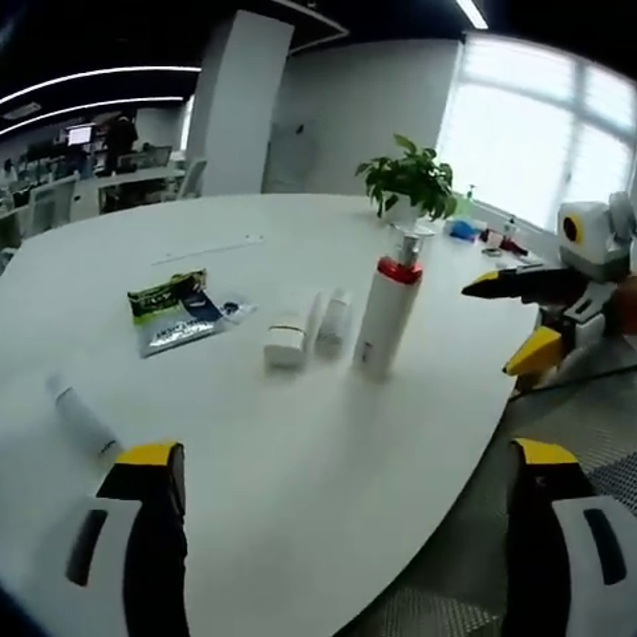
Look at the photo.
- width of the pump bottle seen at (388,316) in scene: 0.042 m
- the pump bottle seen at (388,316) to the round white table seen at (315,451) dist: 0.140 m
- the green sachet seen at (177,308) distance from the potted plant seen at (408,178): 0.855 m
